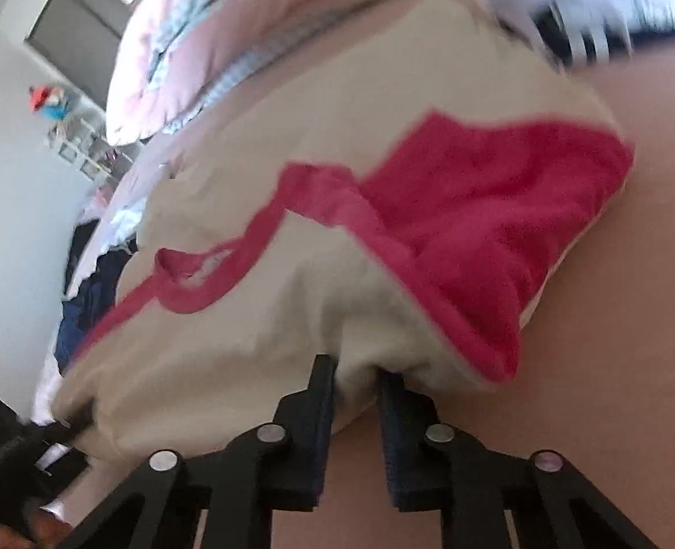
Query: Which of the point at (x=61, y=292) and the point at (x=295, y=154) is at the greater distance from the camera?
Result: the point at (x=61, y=292)
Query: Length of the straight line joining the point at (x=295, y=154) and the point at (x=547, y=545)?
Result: about 276 millimetres
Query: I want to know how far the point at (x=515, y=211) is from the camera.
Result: about 108 millimetres
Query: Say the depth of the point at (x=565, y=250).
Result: about 106 millimetres
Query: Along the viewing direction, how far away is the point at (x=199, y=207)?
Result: about 321 millimetres
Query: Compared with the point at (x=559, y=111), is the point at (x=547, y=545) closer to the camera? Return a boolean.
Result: true
